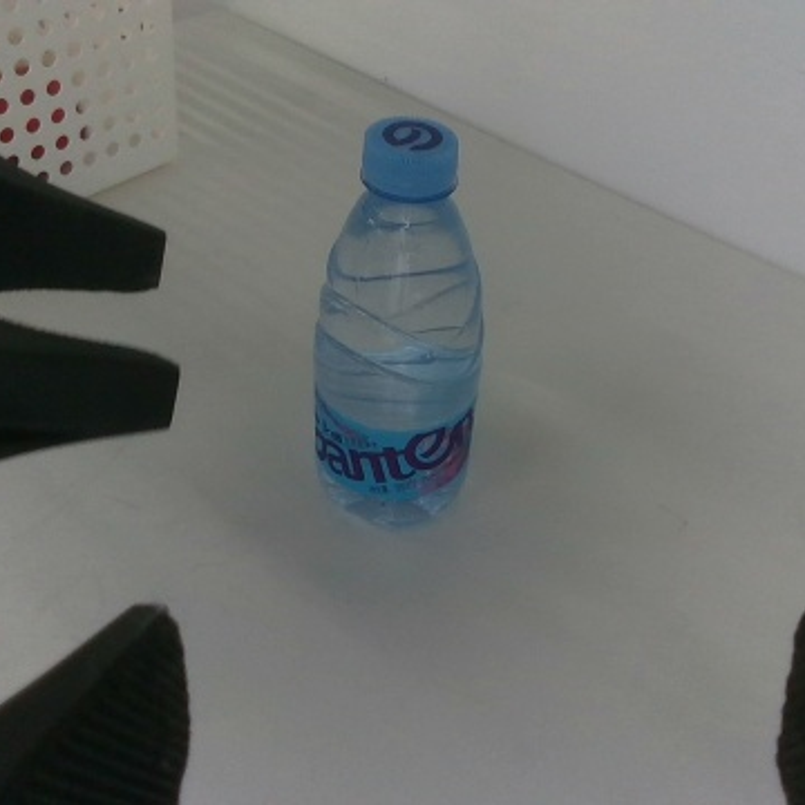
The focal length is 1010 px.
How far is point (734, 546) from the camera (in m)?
0.42
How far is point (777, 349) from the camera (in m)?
0.52
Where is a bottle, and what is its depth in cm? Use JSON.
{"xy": [401, 298], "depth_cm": 34.1}
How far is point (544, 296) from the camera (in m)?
0.55
